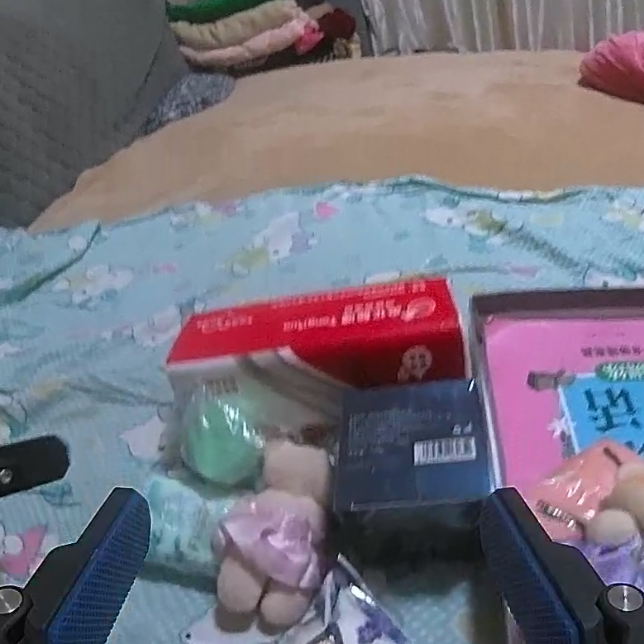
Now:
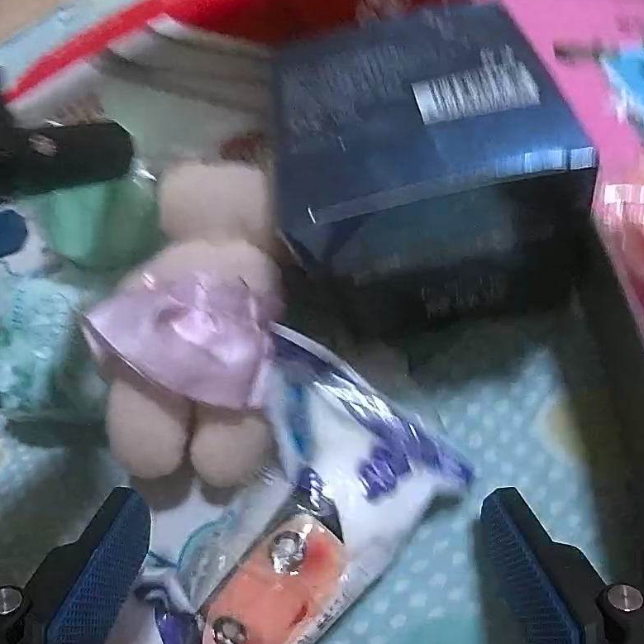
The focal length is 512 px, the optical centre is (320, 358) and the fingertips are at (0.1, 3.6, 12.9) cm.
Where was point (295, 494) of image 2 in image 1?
[325, 632]
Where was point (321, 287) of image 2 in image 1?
[347, 531]
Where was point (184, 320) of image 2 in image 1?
[274, 536]
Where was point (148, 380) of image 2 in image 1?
[248, 561]
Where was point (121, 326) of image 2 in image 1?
[243, 532]
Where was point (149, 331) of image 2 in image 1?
[258, 538]
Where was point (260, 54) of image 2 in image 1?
[338, 385]
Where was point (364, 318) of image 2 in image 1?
[368, 550]
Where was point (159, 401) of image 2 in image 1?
[251, 573]
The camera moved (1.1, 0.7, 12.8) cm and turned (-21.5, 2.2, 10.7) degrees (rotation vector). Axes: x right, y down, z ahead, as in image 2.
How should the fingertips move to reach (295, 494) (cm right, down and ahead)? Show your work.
In image 1: (325, 632)
Lens distortion: too large to triangulate
Estimated depth ≈ 11.0 cm
Right of the camera = (x - centre x) * depth / focal length = (295 - 320) * 11.0 / 512 = -0.5 cm
Down from the camera = (y - centre y) * depth / focal length = (494 - 358) * 11.0 / 512 = 2.9 cm
From the fingertips = (right, down, depth) - fingertips = (-0.5, 2.9, 11.0) - (0.1, 3.6, 12.9) = (-0.6, -0.7, -1.9) cm
Between the fingers? maybe
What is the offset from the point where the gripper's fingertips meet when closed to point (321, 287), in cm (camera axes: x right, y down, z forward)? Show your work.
In image 1: (347, 531)
Lens distortion: too large to triangulate
Estimated depth ≈ 13.3 cm
Right of the camera = (x - centre x) * depth / focal length = (321 - 320) * 13.3 / 512 = 0.0 cm
Down from the camera = (y - centre y) * depth / focal length = (287 - 358) * 13.3 / 512 = -1.8 cm
From the fingertips = (right, down, depth) - fingertips = (0.0, -1.8, 13.3) - (0.1, 3.6, 12.9) = (-0.1, -5.4, 0.4) cm
Between the fingers? no
